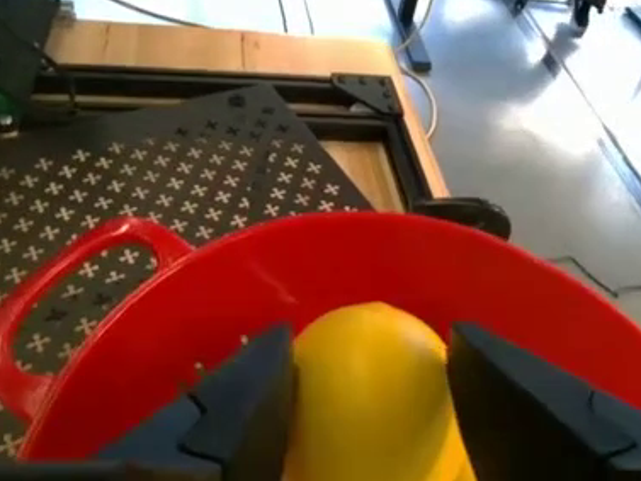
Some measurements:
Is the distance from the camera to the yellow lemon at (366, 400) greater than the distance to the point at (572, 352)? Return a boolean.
false
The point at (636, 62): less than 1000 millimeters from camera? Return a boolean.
false
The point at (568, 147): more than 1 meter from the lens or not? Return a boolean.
true
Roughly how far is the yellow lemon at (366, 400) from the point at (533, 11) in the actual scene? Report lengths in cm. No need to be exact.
The point at (533, 11) lies at a distance from the yellow lemon at (366, 400) of about 316 centimeters.
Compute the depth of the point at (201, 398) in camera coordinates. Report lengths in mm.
The distance from the camera to the point at (201, 398) is 72 millimeters.
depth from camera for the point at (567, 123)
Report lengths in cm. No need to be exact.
The camera is separated from the point at (567, 123) by 215 centimeters.
